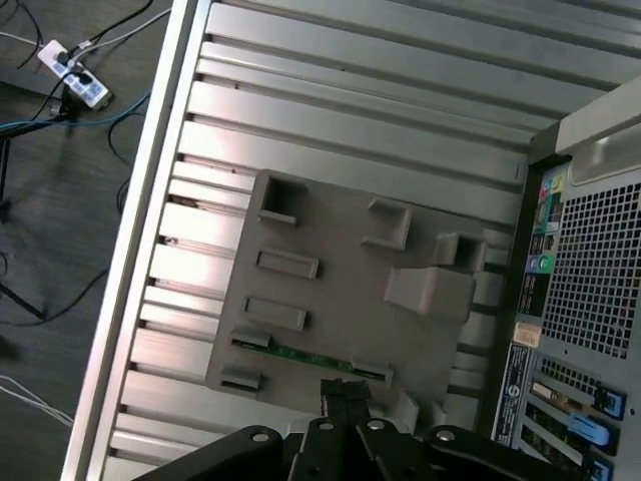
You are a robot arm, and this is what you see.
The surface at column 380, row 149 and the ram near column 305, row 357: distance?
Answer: Straight line: 20.3 cm.
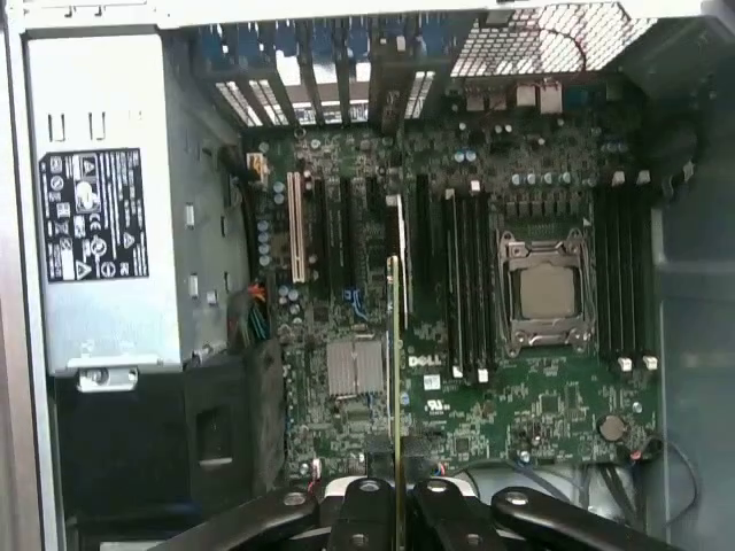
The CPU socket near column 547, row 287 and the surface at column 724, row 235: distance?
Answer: Straight line: 11.9 cm.
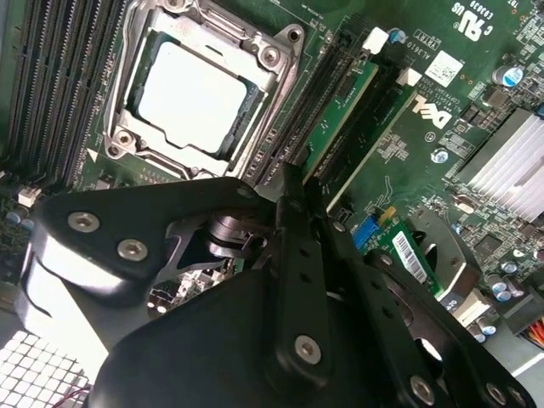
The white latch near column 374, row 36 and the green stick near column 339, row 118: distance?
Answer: Straight line: 3.5 cm.
